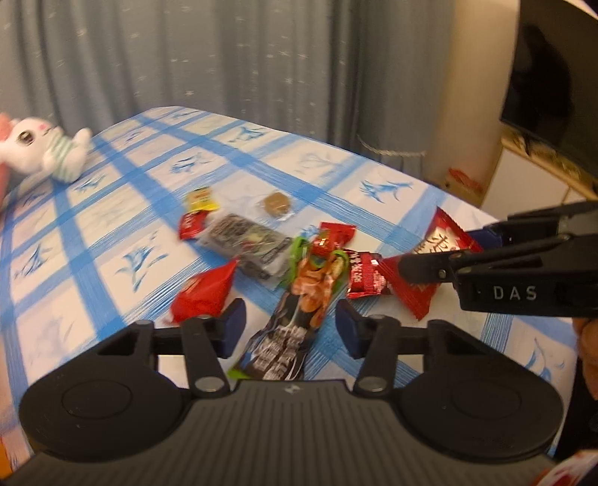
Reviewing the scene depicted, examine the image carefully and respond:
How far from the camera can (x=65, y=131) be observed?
476 millimetres

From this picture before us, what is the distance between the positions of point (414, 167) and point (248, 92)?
0.868 metres

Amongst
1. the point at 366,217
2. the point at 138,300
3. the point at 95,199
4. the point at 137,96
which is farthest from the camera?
the point at 137,96

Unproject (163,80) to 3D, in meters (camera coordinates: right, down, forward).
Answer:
(-0.361, -0.442, 0.640)

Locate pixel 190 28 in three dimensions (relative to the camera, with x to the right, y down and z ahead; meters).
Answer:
(-0.283, -0.581, 0.583)

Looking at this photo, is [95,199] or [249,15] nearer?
[95,199]

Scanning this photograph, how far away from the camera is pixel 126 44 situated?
49.7 centimetres

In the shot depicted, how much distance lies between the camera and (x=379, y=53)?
93.7cm

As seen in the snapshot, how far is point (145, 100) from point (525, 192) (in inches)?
57.71

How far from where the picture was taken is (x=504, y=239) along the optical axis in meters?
0.154

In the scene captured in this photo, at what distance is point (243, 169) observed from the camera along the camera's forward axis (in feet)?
1.110

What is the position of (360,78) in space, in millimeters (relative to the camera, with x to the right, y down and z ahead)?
(333, -756, 1157)

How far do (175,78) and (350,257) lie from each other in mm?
757

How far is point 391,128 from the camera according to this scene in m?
1.128

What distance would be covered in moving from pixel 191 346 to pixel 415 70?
1.228 m

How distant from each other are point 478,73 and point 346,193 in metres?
1.231

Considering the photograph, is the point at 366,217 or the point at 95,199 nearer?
the point at 366,217

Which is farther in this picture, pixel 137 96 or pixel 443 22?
pixel 443 22

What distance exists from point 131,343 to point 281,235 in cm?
15.7

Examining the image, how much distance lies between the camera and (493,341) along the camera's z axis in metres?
0.159

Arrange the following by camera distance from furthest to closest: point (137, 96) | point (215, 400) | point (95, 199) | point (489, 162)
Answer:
point (489, 162) → point (137, 96) → point (95, 199) → point (215, 400)

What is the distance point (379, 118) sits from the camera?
1124mm

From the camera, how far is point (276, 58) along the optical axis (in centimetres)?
89.1
